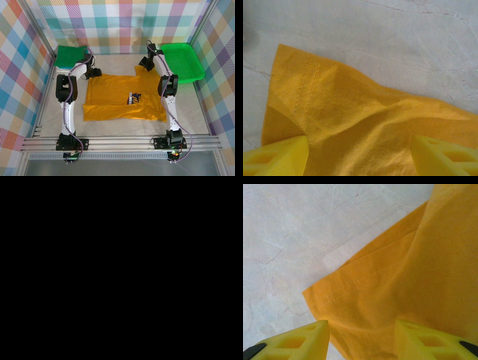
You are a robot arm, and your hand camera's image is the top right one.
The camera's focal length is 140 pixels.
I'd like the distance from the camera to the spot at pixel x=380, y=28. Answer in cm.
roughly 9.6 cm

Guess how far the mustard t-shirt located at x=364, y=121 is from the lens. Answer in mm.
roughly 100 mm

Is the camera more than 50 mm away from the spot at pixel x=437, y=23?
yes

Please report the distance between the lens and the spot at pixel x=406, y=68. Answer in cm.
roughly 10.5 cm

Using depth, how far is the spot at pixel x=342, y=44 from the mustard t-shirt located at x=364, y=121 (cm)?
roughly 5.3 cm

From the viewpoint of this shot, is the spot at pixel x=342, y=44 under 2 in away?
no

